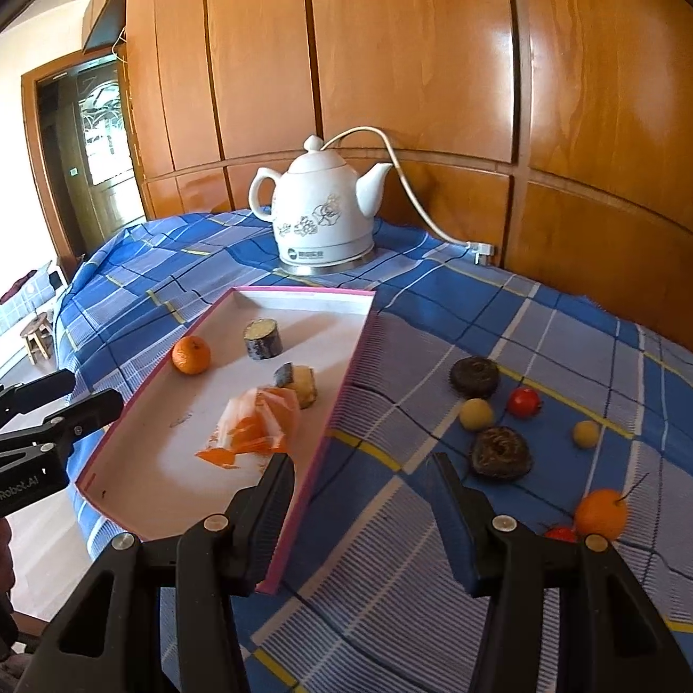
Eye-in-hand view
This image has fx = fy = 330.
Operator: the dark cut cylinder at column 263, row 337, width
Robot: 35 mm.
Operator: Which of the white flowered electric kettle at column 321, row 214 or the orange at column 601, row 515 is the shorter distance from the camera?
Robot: The orange.
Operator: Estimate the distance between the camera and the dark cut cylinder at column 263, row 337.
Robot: 302 mm.
